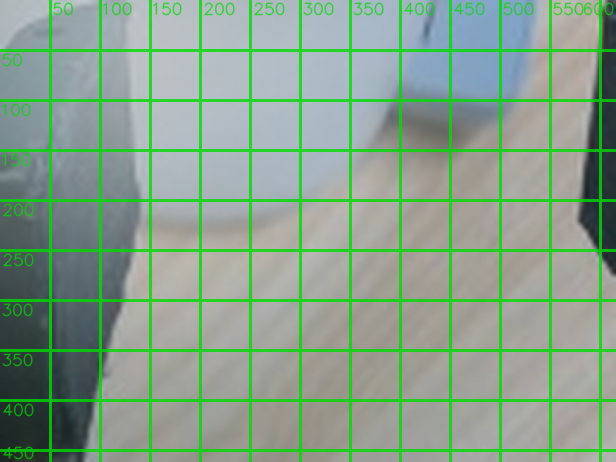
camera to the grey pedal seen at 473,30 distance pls Around 11 inches.
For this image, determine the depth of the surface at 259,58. Around 8 inches.
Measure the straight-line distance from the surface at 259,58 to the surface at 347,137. Around 2 inches.
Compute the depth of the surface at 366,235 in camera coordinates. Around 10 inches.
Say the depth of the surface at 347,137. Around 10 inches.
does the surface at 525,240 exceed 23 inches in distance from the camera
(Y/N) N.
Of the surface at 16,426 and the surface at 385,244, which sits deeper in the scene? The surface at 385,244.
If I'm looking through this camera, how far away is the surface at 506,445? Around 10 inches.
